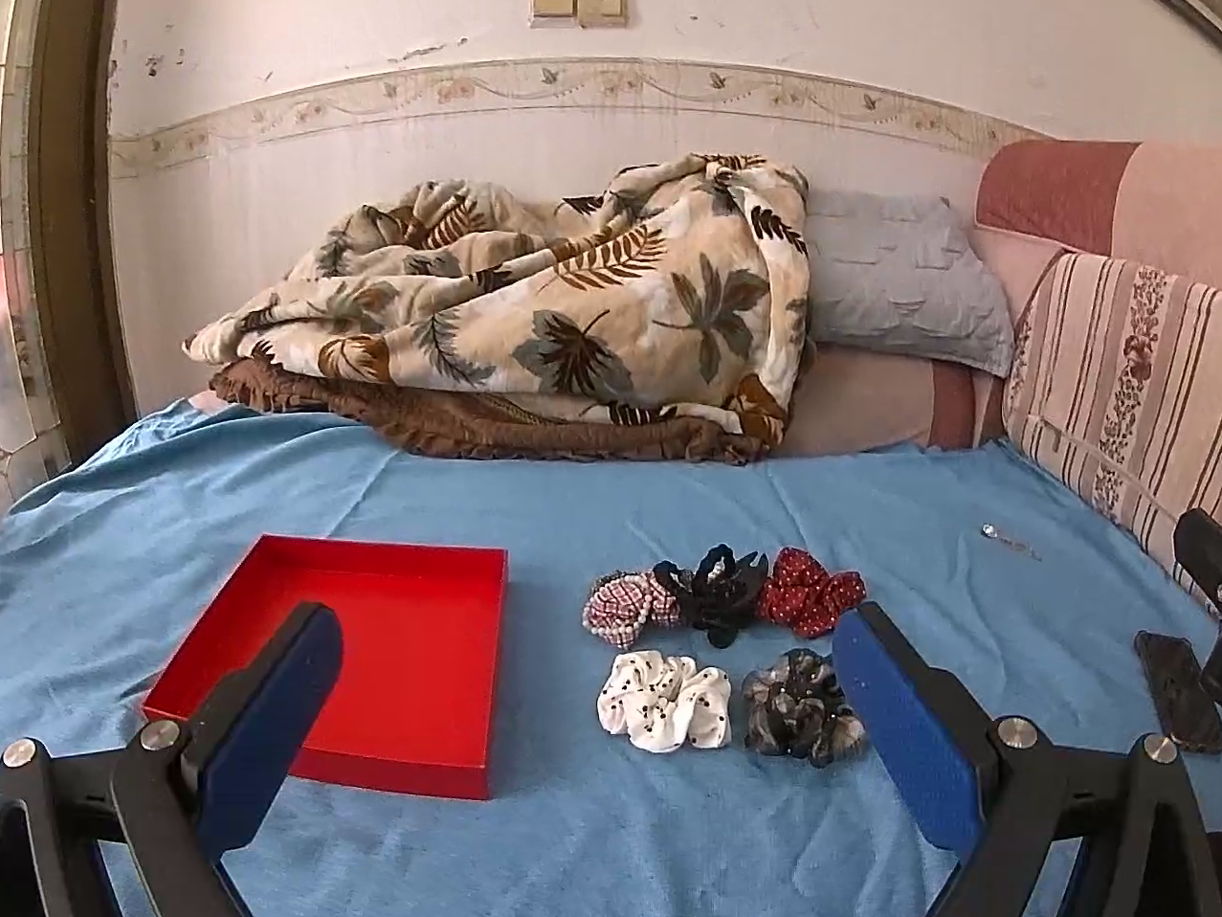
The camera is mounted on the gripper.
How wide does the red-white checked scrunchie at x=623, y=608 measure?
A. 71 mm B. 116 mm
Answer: A. 71 mm
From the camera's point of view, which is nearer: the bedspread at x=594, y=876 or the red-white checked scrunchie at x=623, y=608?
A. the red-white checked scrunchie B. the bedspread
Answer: B. the bedspread
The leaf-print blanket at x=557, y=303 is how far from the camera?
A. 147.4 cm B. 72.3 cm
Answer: B. 72.3 cm
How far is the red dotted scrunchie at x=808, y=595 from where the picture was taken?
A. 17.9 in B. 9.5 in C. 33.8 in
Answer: A. 17.9 in
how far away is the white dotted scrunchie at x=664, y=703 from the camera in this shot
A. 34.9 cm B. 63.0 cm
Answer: A. 34.9 cm
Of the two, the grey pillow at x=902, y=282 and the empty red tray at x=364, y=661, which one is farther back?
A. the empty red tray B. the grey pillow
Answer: B. the grey pillow
